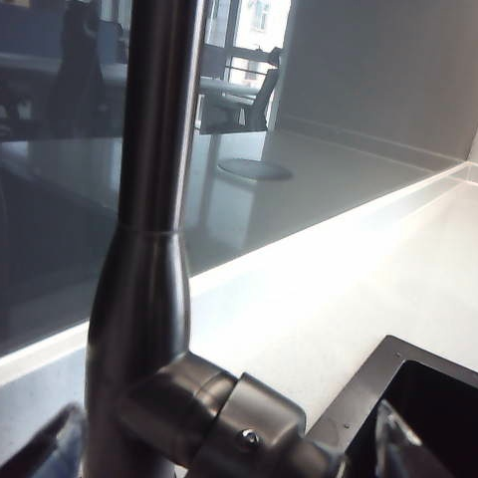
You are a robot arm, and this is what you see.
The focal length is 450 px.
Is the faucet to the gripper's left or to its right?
Left

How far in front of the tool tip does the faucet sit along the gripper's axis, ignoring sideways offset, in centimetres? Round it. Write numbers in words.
Five centimetres

